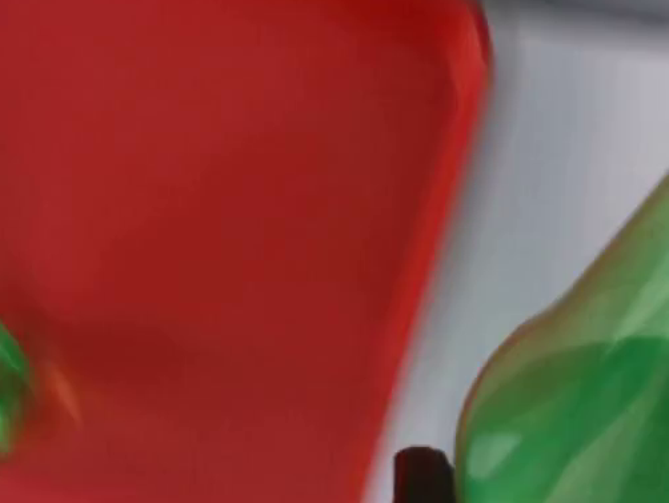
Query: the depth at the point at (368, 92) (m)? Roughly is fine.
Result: The point at (368, 92) sits about 0.31 m away.
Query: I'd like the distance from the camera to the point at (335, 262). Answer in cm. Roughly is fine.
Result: Roughly 30 cm from the viewpoint.
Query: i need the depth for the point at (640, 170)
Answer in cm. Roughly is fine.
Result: Looks like 30 cm.
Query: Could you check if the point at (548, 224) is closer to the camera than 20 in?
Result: yes
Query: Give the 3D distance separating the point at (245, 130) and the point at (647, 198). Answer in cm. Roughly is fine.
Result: Looks like 15 cm.
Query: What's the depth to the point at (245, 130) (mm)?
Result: The camera is 315 mm from the point at (245, 130).
